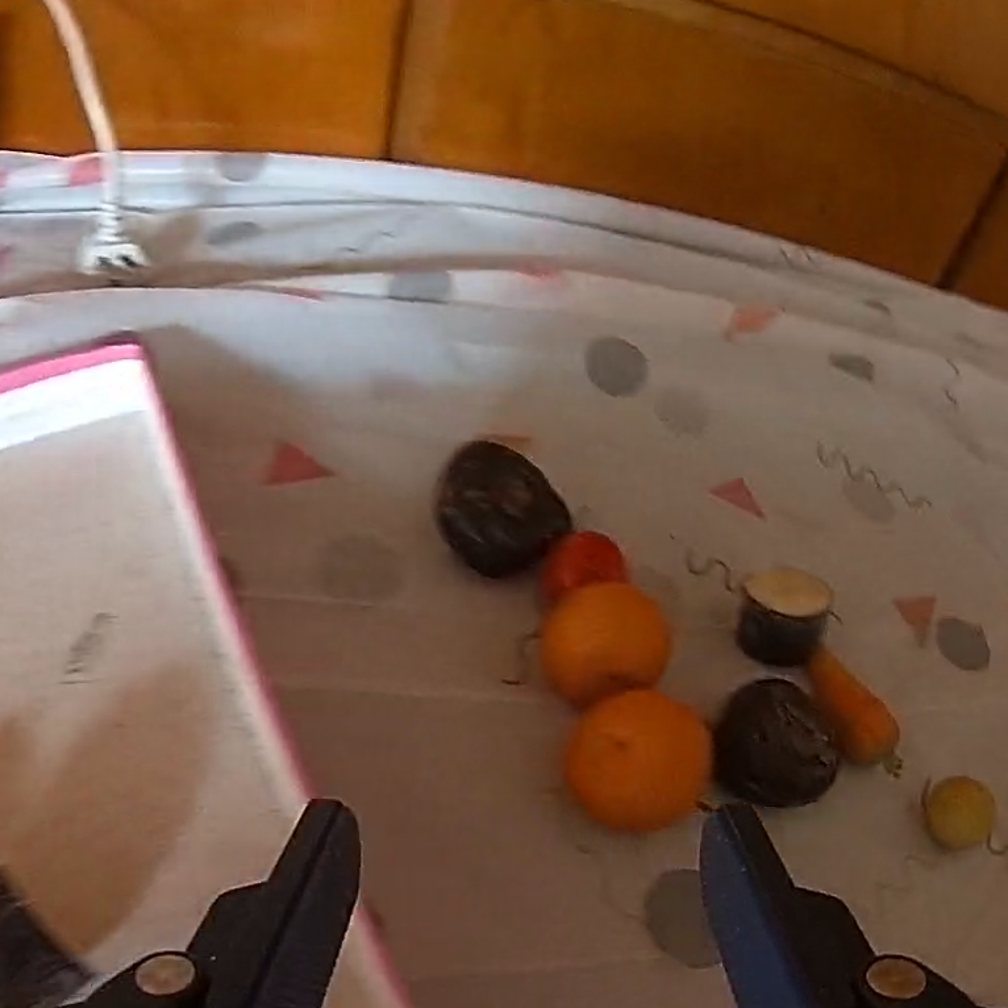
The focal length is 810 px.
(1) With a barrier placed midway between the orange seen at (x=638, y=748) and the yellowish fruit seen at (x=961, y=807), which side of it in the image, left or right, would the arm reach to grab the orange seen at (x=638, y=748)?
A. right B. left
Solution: B.
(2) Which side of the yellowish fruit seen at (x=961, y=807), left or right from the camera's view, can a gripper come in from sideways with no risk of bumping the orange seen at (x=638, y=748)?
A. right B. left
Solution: A.
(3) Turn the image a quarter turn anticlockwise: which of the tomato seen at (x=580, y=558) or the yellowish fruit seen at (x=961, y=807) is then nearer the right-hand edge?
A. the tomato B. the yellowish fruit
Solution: B.
